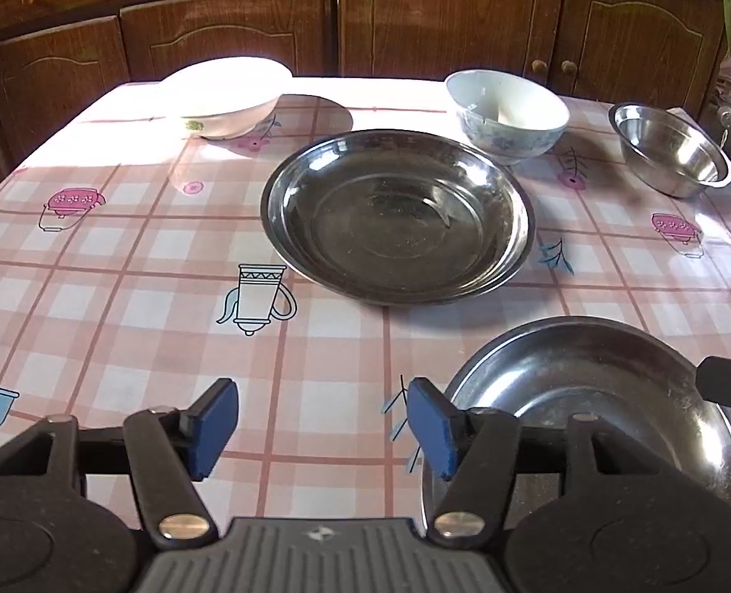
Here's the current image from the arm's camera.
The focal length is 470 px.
Question: So how far away from us is point (327, 192) in this picture?
Options: 1072 mm | 387 mm | 763 mm | 543 mm
Answer: 387 mm

Question: Is it more than 790 mm from the camera to point (470, 307)?
Options: Yes | No
Answer: No

Question: Is distance camera to point (460, 240) smaller than 210 mm?
Options: No | Yes
Answer: No

Question: How far back from the lens is point (393, 433)?
Options: 888 mm | 256 mm | 138 mm | 477 mm
Answer: 256 mm

Question: Calculate the distance from point (554, 508) to point (109, 390).
Options: 1167 mm | 569 mm | 277 mm
Answer: 277 mm

Question: Tell me how far into the scene point (264, 282) sits, measured from the camera.
Options: 69 mm | 329 mm | 32 mm | 151 mm
Answer: 329 mm

Question: distance camera point (554, 508)
Options: 63 mm | 132 mm
Answer: 63 mm

Question: How far into the scene is point (109, 390), counting from the camera?
Options: 1961 mm | 261 mm | 511 mm | 1001 mm
Answer: 261 mm

